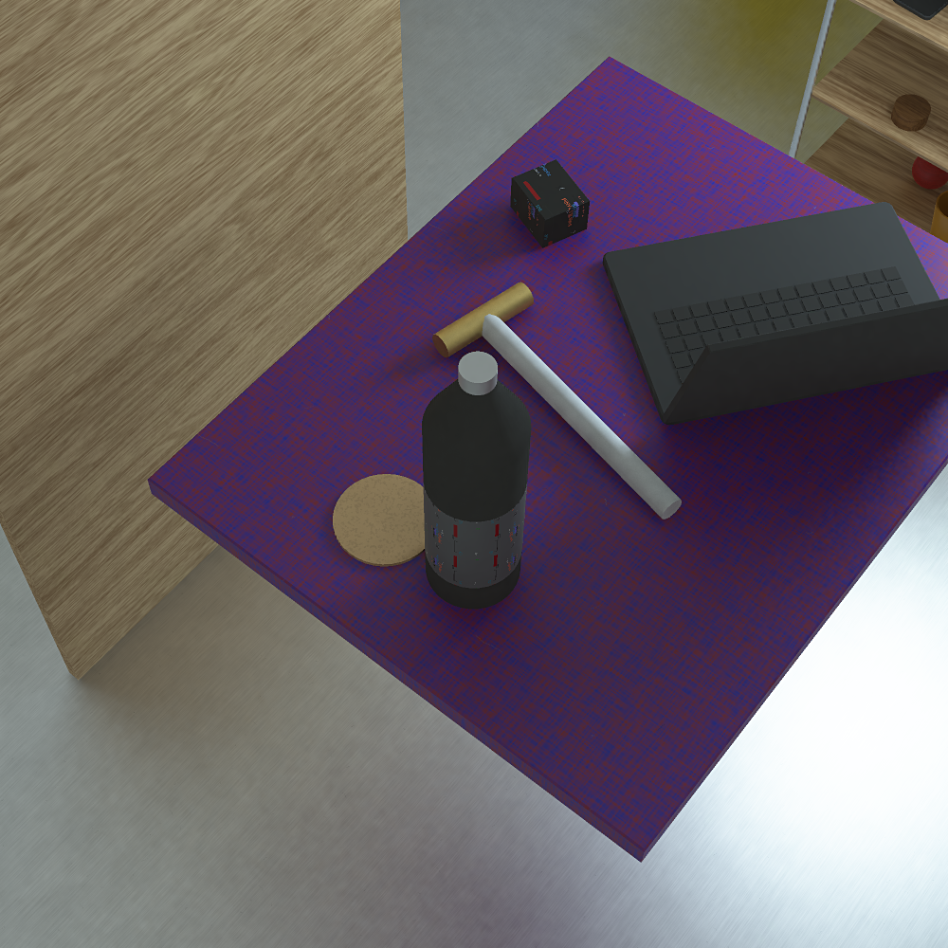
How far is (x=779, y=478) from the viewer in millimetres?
1531

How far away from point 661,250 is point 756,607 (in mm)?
418

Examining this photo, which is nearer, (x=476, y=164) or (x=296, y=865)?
(x=296, y=865)

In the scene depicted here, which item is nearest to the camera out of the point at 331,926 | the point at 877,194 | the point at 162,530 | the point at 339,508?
the point at 339,508

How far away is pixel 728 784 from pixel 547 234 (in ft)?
3.206

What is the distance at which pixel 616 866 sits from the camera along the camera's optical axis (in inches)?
87.41

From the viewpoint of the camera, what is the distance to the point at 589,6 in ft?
10.381

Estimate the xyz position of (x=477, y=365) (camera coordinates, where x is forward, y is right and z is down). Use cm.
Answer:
(121.3, 0.3, -8.3)

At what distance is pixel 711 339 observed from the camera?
5.261 ft

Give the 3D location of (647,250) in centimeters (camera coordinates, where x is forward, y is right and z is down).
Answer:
(166.7, 18.2, -23.4)

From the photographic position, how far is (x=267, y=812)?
2256 millimetres

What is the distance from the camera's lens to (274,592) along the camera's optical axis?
8.024 feet

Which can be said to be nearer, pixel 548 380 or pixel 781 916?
pixel 548 380

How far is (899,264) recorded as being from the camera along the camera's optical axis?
1662 mm

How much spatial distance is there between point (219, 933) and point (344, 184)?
1036 mm

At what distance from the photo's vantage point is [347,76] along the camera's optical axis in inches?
80.46

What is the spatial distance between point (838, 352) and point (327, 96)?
86.2cm
